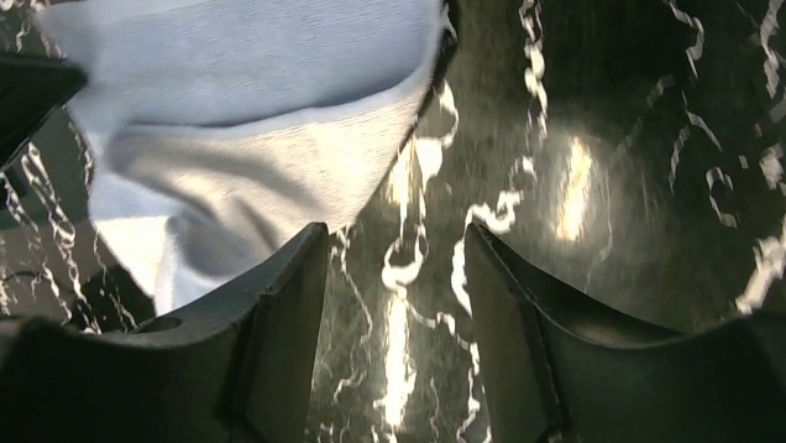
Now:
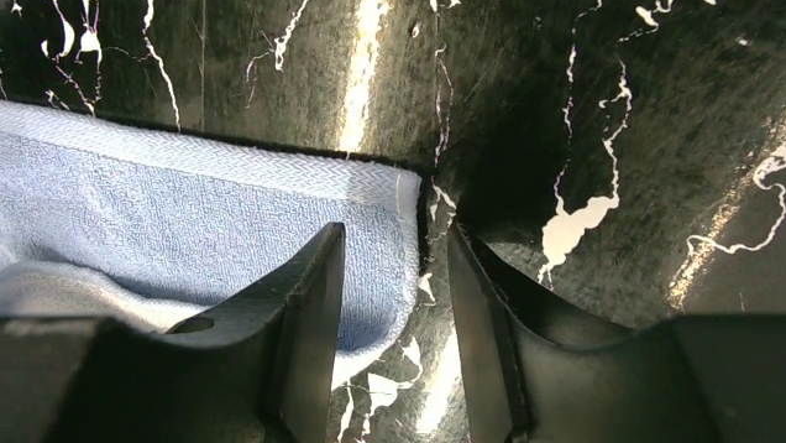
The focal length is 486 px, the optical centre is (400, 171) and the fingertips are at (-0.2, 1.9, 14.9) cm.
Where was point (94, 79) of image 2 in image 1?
out of view
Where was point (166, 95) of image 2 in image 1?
out of view
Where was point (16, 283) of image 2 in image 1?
[123, 149]
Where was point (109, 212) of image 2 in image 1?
[195, 59]
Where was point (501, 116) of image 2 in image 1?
out of view
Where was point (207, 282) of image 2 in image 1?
[274, 98]
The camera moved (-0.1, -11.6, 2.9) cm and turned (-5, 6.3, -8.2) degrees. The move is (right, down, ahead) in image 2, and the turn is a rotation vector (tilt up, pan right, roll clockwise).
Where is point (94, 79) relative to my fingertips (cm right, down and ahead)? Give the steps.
Match in image 1: out of view, so can't triangulate
Estimated depth ≈ 17.8 cm
Right of the camera ≈ -11.4 cm
Down from the camera ≈ -3.4 cm
From the fingertips = (right, down, depth) − fingertips = (-11.4, -3.4, 17.8) − (-0.2, 1.9, 14.9) = (-11.2, -5.3, 2.9) cm
Between the fingers? no
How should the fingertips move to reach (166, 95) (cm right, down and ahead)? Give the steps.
Match in image 1: out of view, so can't triangulate
Estimated depth ≈ 17.0 cm
Right of the camera = (x − centre x) × depth / focal length = (166 − 400) × 17.0 / 486 = -8.2 cm
Down from the camera = (y − centre y) × depth / focal length = (95 − 171) × 17.0 / 486 = -2.7 cm
From the fingertips = (right, down, depth) − fingertips = (-8.2, -2.7, 17.0) − (-0.2, 1.9, 14.9) = (-8.0, -4.6, 2.1) cm
Between the fingers? no
